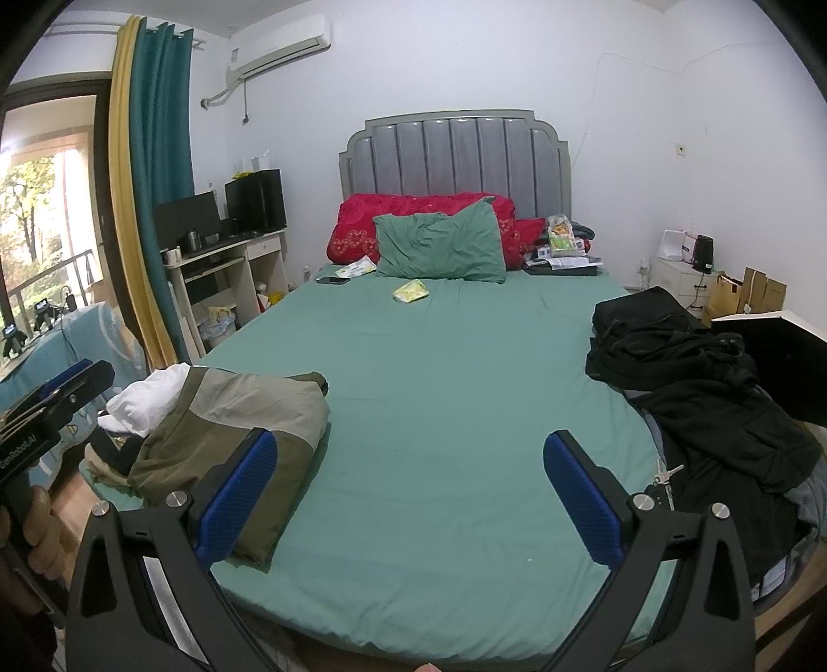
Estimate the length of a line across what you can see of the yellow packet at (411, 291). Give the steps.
True size ≈ 11.7 cm
Edges: (397, 300), (424, 285)
Size in the image = √((424 − 397)² + (300 − 285)²) = 31 px
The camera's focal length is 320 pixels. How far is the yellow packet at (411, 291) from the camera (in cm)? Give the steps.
Distance = focal length × true size ÷ size in the image = 320 × 11.7 ÷ 31 = 120.8 cm
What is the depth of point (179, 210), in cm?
147.8
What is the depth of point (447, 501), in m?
0.40
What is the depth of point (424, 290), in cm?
116.9
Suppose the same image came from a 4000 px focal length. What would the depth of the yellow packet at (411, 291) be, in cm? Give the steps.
Distance = focal length × true size ÷ size in the image = 4000 × 11.7 ÷ 31 = 1509.7 cm
